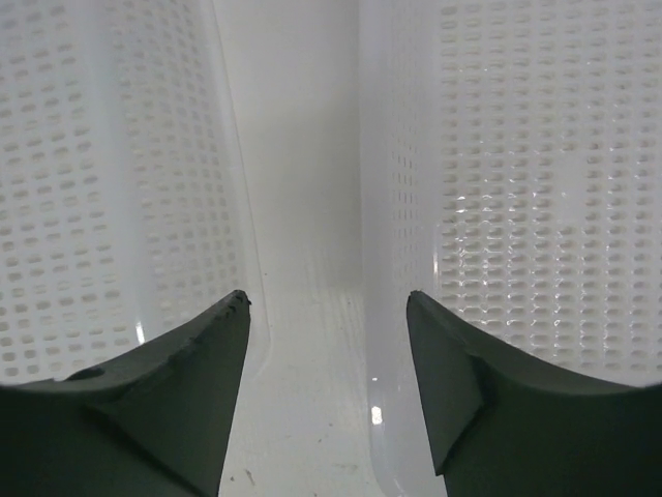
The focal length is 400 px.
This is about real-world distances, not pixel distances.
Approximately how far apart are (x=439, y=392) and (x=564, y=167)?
236mm

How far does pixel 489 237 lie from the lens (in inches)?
11.39

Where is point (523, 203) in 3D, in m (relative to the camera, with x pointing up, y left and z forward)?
(0.034, -0.136, 0.285)

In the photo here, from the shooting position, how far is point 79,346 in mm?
236

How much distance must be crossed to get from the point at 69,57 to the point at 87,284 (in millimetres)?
128

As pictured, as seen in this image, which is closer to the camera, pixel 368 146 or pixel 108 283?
pixel 368 146

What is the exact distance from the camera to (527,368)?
0.078 meters

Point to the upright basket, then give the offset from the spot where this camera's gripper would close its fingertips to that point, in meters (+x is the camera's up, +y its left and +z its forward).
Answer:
(538, 207), offset (0.049, -0.147, 0.133)

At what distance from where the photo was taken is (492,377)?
0.240ft

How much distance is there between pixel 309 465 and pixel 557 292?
0.235 meters

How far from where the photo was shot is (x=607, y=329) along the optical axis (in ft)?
0.926

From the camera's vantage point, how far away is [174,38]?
276mm

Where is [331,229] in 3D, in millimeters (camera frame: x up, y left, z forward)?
(17, 1, 310)

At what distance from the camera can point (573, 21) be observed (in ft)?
0.879

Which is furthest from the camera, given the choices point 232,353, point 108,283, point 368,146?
point 108,283

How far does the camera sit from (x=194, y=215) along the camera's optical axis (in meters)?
0.281

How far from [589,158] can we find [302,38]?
22.5 cm

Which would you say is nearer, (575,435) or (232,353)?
(575,435)
